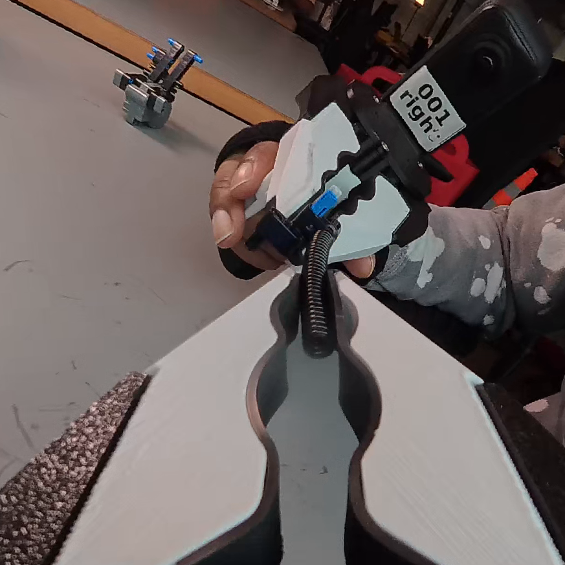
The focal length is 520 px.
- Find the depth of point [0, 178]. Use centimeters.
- ~35.3 cm
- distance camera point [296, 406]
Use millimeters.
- ~299 mm
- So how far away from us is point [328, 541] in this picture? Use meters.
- ~0.229 m
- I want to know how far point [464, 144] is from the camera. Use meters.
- ~1.121 m
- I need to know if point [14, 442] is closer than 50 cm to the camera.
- yes
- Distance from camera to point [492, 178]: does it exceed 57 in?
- no
